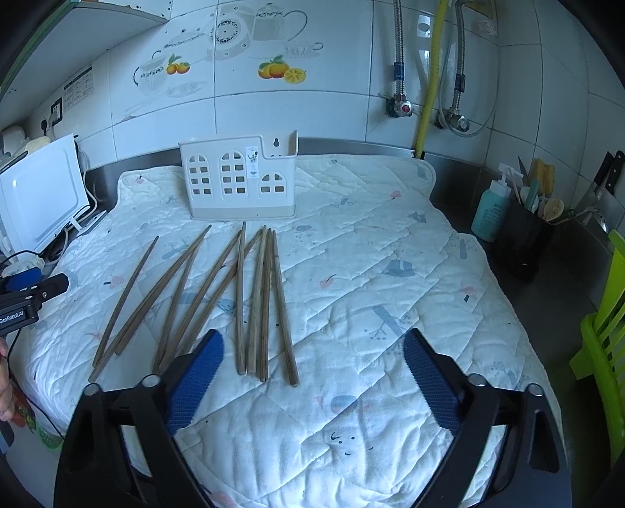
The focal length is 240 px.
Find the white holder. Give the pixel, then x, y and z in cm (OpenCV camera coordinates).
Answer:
[238, 184], at (-11.6, -13.0, 35.6)

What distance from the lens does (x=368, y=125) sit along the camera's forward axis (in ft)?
1.461

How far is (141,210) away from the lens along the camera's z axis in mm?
439

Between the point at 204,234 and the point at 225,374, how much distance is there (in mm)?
237

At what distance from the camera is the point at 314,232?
364 mm

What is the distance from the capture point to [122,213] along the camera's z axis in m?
0.430

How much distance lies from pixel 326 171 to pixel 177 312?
394 millimetres

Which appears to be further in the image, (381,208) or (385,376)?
(381,208)

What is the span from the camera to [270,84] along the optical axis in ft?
1.286

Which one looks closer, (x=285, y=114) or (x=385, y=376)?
(x=385, y=376)

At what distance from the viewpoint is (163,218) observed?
401mm

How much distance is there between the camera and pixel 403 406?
0.517 feet

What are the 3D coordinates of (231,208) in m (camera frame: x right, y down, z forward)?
(-0.134, -0.096, 0.382)

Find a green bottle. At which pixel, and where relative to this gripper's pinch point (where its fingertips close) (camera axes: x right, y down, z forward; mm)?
[490,211], offset (347, -142, 235)

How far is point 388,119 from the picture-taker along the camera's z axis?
17.05 inches

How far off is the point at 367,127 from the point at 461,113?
0.788 feet

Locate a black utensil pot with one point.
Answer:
(525, 238)

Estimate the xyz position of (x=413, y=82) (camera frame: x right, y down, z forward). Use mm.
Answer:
(217, -393, 369)

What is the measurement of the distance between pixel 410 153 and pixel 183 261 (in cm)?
48.7

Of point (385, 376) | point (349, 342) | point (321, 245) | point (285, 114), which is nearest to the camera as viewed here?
point (385, 376)
